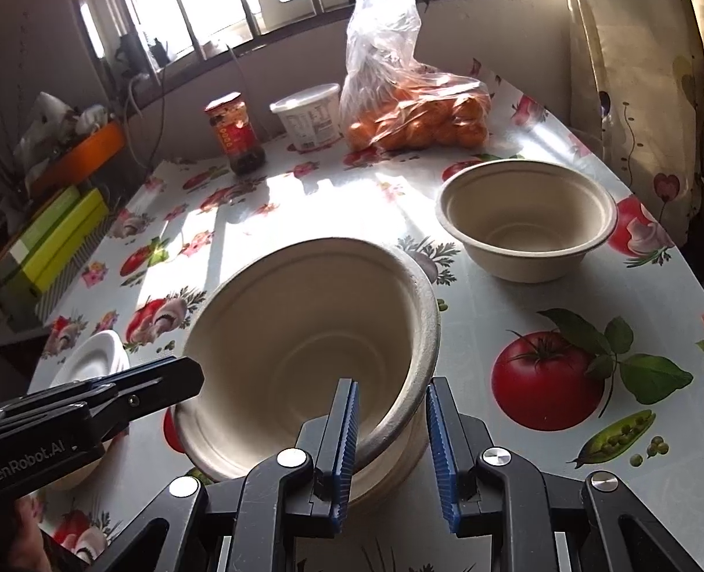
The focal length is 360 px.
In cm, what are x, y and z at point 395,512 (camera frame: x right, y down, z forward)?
(2.0, 11.6, 15.6)

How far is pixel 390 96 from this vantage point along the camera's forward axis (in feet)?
1.436

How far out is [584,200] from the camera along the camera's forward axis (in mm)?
224

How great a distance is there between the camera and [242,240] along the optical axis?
0.403 m

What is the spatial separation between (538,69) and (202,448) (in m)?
0.787

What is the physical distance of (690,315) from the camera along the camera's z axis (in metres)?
0.159

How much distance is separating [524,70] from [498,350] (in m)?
0.642

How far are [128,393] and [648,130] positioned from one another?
58.7cm

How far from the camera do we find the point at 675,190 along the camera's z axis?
32.5 cm

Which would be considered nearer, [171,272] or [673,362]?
[673,362]

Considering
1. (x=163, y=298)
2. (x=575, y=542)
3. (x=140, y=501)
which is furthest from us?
(x=163, y=298)

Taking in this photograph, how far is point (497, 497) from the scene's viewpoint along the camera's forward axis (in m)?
0.065

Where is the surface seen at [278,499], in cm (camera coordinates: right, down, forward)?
(-1.7, 4.5, 6.5)

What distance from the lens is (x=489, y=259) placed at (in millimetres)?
211

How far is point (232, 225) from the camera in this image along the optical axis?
440 mm

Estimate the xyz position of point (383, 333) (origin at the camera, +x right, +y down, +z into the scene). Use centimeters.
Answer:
(1.6, 2.3, 17.6)

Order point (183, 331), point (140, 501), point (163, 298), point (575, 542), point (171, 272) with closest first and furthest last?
point (575, 542) < point (140, 501) < point (183, 331) < point (163, 298) < point (171, 272)

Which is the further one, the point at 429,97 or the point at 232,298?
the point at 429,97

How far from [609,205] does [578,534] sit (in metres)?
0.217

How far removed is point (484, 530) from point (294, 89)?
30.43 inches

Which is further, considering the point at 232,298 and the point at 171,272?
the point at 171,272

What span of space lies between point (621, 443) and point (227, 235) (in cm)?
44.0

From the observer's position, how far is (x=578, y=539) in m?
0.054
